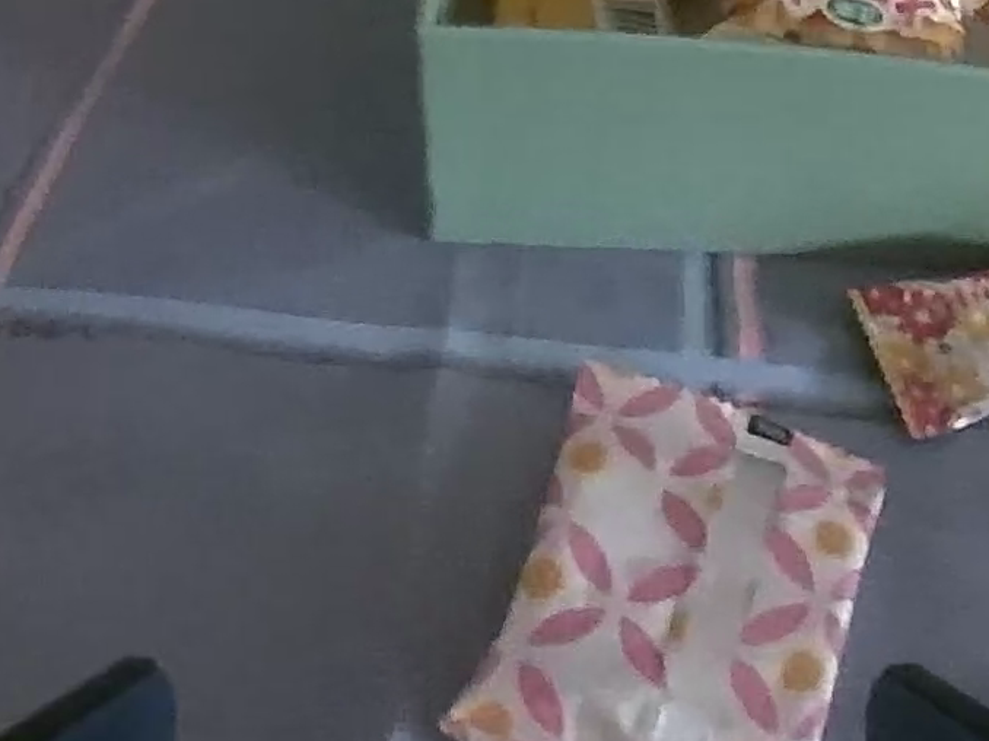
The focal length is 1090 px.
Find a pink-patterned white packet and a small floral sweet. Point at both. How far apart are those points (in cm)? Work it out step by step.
Pink-patterned white packet: at (670, 623), depth ≈ 17.8 cm
Small floral sweet: at (978, 347), depth ≈ 21.0 cm
Offset across the image ≈ 8.5 cm
Depth offset = 21.0 − 17.8 = 3.2 cm
Distance = √(offset across the image² + depth offset²) = √(8.5² + 3.2²) = 9.1 cm
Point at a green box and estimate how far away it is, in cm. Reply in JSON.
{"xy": [797, 156], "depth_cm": 20.8}
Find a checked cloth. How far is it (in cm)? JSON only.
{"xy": [66, 347], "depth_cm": 21.4}
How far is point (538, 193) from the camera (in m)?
0.22
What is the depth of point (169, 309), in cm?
22.0
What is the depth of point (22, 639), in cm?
17.9
